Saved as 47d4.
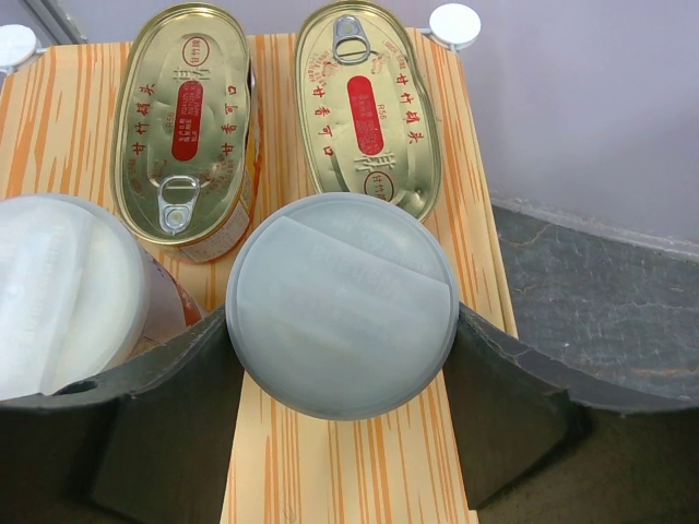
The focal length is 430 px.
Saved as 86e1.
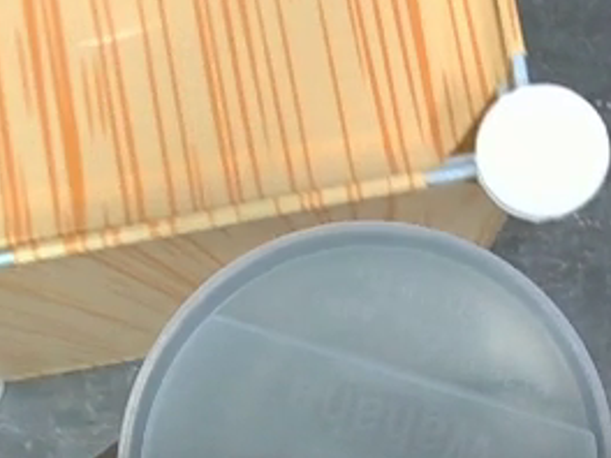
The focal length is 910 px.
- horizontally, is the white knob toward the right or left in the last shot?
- Right.
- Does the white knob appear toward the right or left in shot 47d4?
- Left.
